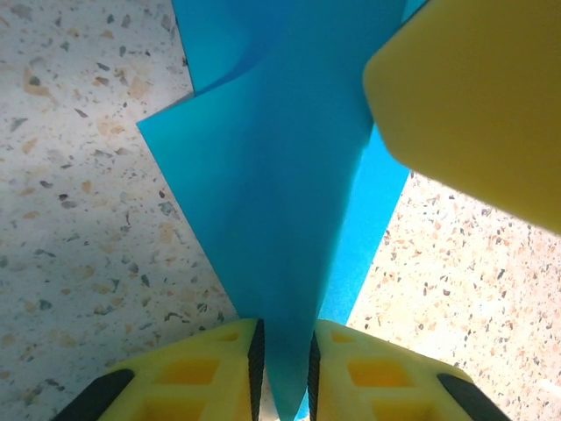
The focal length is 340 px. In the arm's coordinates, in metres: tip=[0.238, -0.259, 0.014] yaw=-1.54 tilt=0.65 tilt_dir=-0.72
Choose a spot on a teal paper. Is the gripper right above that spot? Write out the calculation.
Teal paper: pixel (283, 188)
Going straight down, the gripper lands at: (278, 330)
Offset right in the image ≈ 0.001 m
Offset up in the image ≈ 0.040 m
Image right, in the arm's axes = (cos(yaw), sin(yaw)) = (cos(-1.54), sin(-1.54)) = (0.031, -1.000)
Image up, in the arm's axes = (-sin(yaw), cos(yaw)) = (1.000, 0.031)
Move = offset right · image right + offset up · image up = 0.001 · (0.031, -1.000) + 0.040 · (1.000, 0.031) = (0.040, 0.000) m
Goal = tip + move = (0.238, -0.259) + (0.040, 0.000) = (0.278, -0.259) m
Length of the move = √(0.040² + 0.000²) = 0.040 m
Lined up (within 0.02 m)? 0.040 ≥ 0.02, so no
